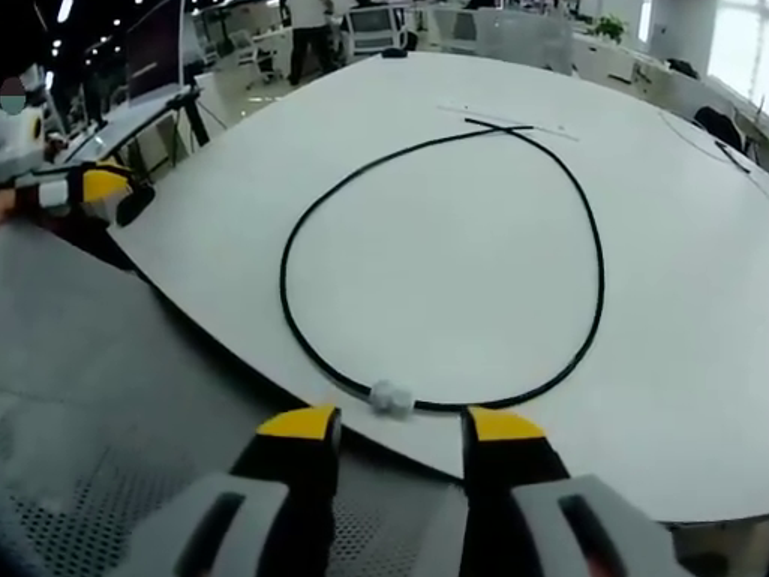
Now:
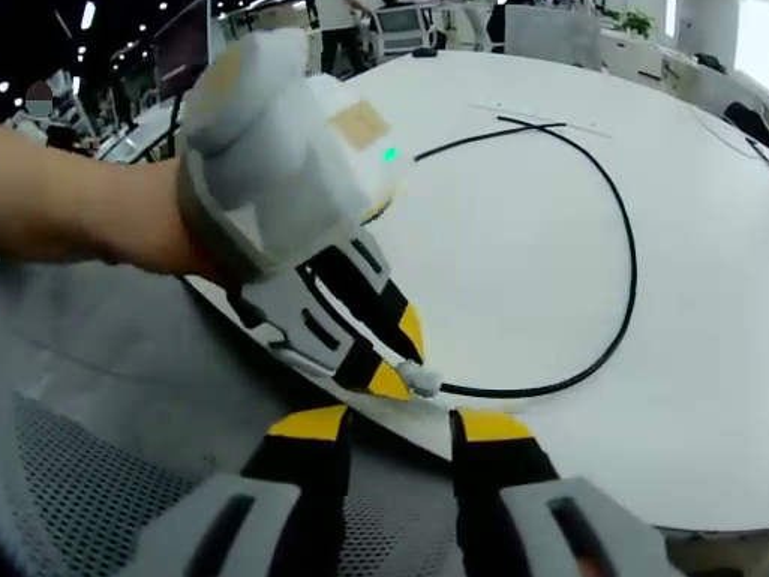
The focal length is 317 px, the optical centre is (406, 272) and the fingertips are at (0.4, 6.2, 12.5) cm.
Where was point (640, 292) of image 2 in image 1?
[609, 294]
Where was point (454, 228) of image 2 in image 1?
[420, 230]
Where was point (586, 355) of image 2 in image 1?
[558, 357]
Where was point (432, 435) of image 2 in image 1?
[408, 440]
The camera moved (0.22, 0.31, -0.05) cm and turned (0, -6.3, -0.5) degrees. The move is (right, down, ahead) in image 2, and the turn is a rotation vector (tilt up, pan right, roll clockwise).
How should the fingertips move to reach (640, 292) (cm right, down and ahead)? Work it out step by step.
Same point in image 1: (609, 294)
Lens distortion: too large to triangulate
Depth by eye ≈ 24.7 cm
Right of the camera ≈ 22.8 cm
Down from the camera ≈ 2.0 cm
Offset = (right, down, depth) - fingertips = (22.8, 2.0, 24.7) - (0.4, 6.2, 12.5) = (22.4, -4.2, 12.2) cm
Between the fingers? no
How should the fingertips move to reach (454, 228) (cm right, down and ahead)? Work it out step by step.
Same point in image 1: (420, 230)
Lens distortion: small
Corrected for the turn = (420, 230) rotated by (0, 6.3, 0.5) degrees = (456, 230)
Parallax in x = 456 - 454 = 2 px, too small to triangulate
Depth by eye ≈ 33.4 cm
Right of the camera = (x - centre x) * depth / focal length = (454 - 406) * 33.4 / 317 = 5.1 cm
Down from the camera = (y - centre y) * depth / focal length = (228 - 272) * 33.4 / 317 = -4.6 cm
Offset = (right, down, depth) - fingertips = (5.1, -4.6, 33.4) - (0.4, 6.2, 12.5) = (4.7, -10.8, 20.9) cm
Between the fingers? no
